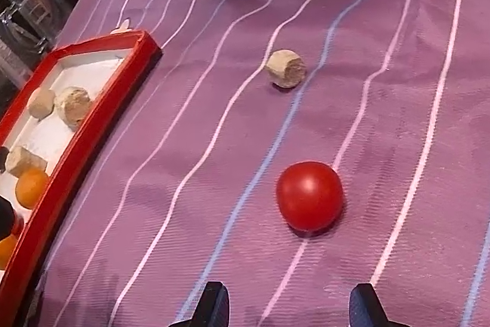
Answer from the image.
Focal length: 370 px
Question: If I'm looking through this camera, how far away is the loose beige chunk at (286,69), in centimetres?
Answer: 21.7 centimetres

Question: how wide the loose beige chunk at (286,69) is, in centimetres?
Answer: 2.7 centimetres

